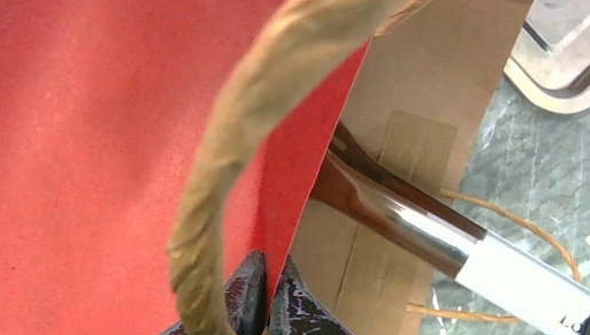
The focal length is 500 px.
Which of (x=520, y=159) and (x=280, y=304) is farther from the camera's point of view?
(x=520, y=159)

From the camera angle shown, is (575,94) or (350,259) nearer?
(350,259)

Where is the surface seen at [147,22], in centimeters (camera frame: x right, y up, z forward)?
(-8.1, 8.0, 27.9)

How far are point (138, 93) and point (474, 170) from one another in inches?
8.64

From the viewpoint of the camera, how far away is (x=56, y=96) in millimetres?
272

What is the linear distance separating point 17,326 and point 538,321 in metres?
0.251

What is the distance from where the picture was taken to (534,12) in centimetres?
35.6

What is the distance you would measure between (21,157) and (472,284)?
0.238 meters

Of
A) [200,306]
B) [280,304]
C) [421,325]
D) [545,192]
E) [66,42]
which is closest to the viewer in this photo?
[200,306]

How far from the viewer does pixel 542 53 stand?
35.2 centimetres

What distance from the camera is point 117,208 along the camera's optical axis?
0.261m

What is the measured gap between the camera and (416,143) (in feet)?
0.876

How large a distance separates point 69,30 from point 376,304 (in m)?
0.236

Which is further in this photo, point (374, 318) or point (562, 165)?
point (562, 165)

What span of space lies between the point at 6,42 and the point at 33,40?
1.5cm

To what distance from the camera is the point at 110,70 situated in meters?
0.275

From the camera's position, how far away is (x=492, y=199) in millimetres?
333

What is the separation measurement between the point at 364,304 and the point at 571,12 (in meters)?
0.255

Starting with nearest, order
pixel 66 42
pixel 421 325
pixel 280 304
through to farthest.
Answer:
pixel 280 304, pixel 66 42, pixel 421 325

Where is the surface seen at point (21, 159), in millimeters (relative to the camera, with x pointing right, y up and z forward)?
(-148, 4, 266)

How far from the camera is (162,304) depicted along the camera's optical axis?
0.247 m

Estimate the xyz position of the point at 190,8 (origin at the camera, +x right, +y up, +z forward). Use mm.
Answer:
(-58, 87, 280)

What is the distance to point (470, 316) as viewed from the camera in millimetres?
316
